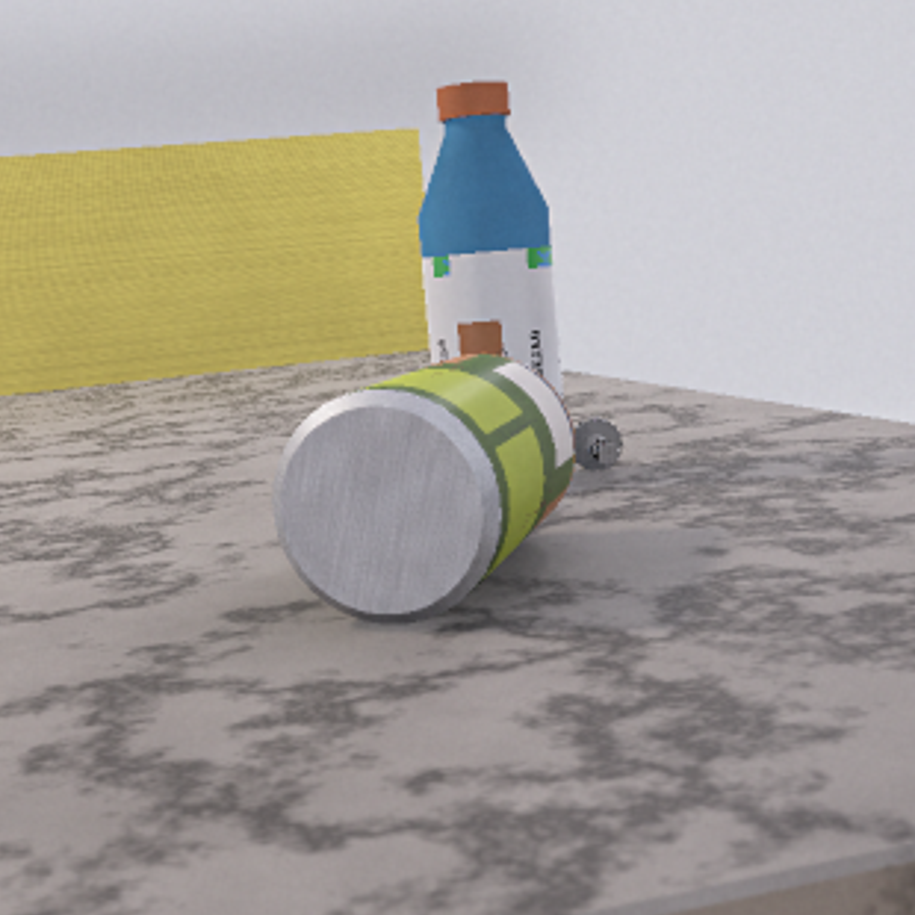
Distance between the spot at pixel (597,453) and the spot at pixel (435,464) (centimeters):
23.0 cm
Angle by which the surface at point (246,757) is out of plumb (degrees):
90°
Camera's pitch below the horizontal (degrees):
8°
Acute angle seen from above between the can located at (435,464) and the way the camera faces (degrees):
16°
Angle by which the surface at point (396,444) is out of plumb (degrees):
0°
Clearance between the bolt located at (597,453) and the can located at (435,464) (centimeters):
10.4 cm
